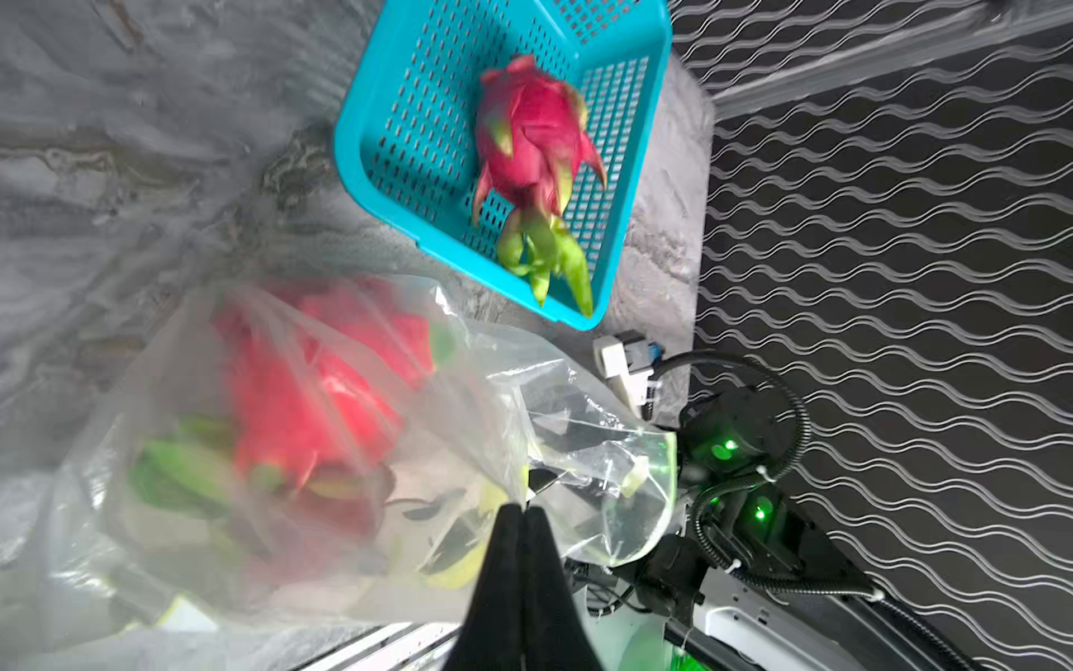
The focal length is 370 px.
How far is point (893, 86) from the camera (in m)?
0.616
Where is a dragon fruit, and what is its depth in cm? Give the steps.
Position in the image: (534, 145)
Edges: (535, 297), (544, 72)
Size in the image = √((544 - 535)² + (297 - 72)²) = 225 px
True size ≈ 17.6 cm
Distance from the camera = focal length × true size / size in the image = 370 × 17.6 / 225 = 28.9 cm
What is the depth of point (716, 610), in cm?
41.1
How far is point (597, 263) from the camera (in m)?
0.375
